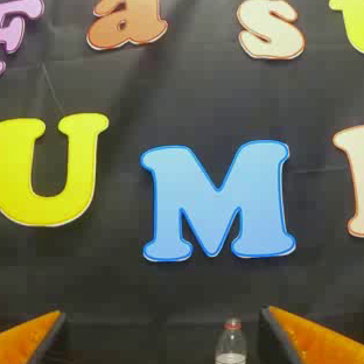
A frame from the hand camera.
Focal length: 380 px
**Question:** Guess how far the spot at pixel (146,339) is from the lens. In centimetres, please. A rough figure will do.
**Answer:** About 81 centimetres.

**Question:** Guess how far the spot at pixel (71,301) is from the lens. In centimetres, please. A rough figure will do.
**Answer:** About 84 centimetres.

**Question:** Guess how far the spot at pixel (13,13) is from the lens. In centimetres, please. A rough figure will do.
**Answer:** About 102 centimetres.

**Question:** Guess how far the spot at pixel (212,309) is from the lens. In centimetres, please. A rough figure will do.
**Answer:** About 81 centimetres.

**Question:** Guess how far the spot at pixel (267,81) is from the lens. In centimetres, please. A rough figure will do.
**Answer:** About 91 centimetres.

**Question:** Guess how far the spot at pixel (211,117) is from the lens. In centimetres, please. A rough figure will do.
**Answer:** About 90 centimetres.

